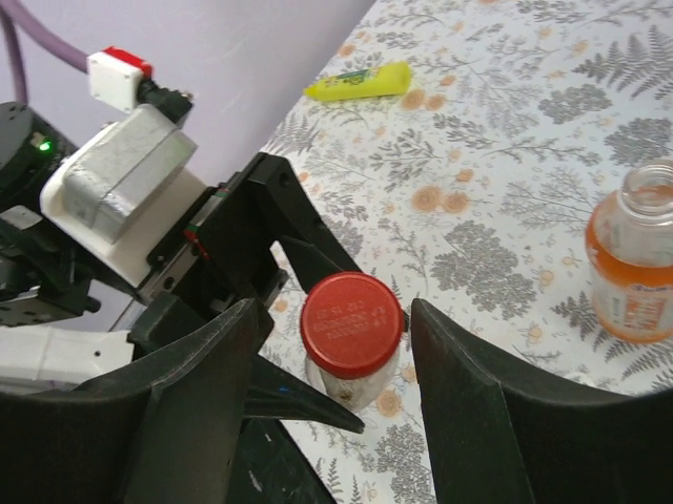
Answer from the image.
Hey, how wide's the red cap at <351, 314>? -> about 37mm
